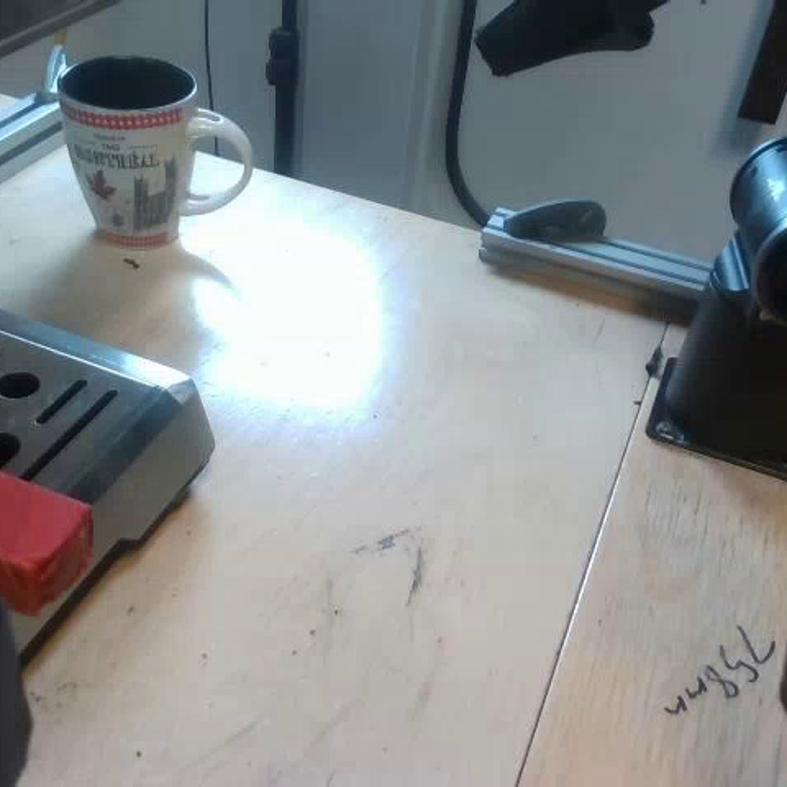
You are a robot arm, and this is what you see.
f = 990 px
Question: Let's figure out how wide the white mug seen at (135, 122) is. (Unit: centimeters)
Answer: roughly 9.6 centimeters

